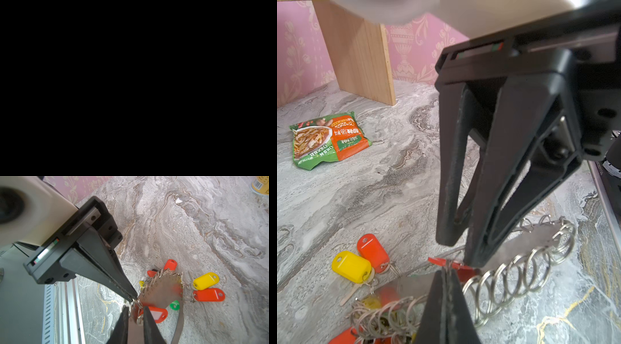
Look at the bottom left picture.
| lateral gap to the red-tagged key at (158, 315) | Right 3 cm. |
